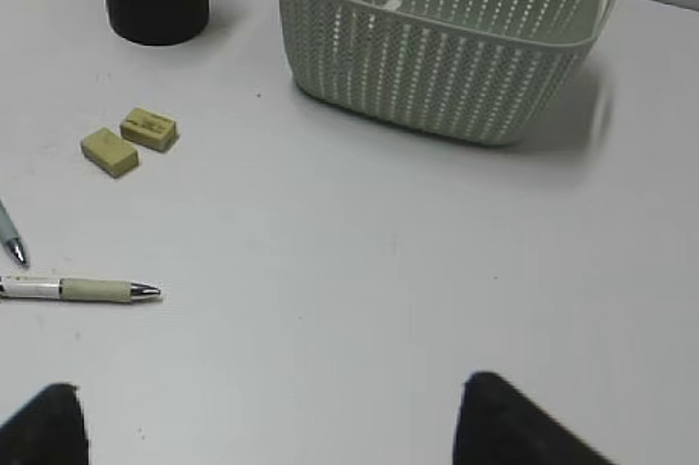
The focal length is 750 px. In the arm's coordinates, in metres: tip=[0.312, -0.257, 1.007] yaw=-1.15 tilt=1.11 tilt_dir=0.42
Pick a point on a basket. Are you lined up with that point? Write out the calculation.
Basket: at (440, 37)
Spot straight below the gripper: below the image
Offset right in the image: about 0.103 m
Offset up in the image: about 0.334 m
Image right, in the arm's axes = (cos(yaw), sin(yaw)) = (cos(-1.15), sin(-1.15)) = (0.408, -0.913)
Image up, in the arm's axes = (-sin(yaw), cos(yaw)) = (0.913, 0.408)
Move = offset right * image right + offset up * image up = 0.103 * (0.408, -0.913) + 0.334 * (0.913, 0.408) = (0.347, 0.042) m
Goal = tip + move = (0.312, -0.257) + (0.347, 0.042) = (0.659, -0.215) m
Length of the move = sqrt(0.347^2 + 0.042^2) = 0.350 m
Lined up (within 0.02 m)? 0.350 >= 0.02, so no
